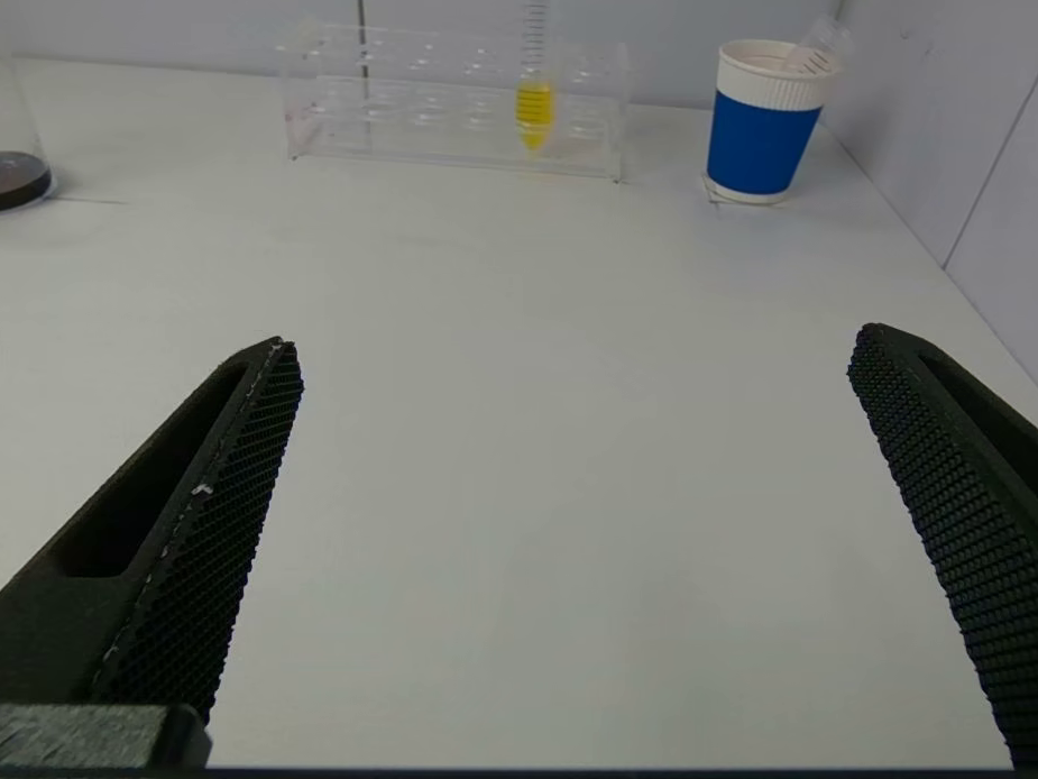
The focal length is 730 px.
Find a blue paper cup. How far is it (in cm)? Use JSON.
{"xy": [770, 98], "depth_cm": 45.2}
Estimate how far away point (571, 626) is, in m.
0.239
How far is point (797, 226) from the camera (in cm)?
48.3
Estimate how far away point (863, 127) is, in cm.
57.2
